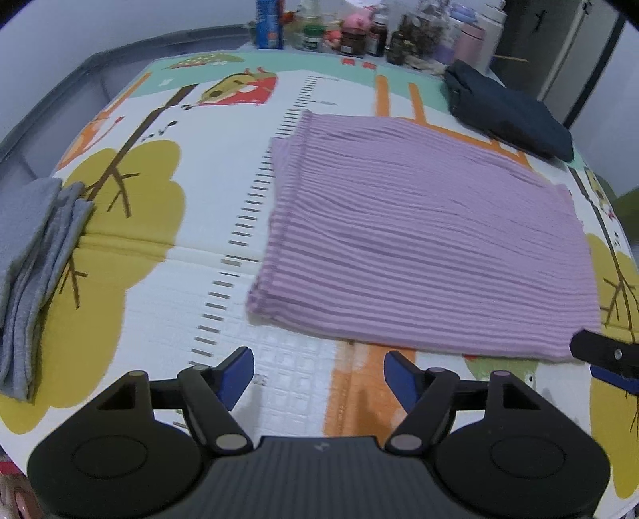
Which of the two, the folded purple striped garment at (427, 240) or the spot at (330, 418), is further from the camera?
the folded purple striped garment at (427, 240)
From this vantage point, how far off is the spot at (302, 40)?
about 552 mm
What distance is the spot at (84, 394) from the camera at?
about 205 mm
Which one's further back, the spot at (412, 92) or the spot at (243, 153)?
the spot at (412, 92)
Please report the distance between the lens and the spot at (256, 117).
about 393 mm
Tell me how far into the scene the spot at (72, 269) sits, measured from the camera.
about 261 mm
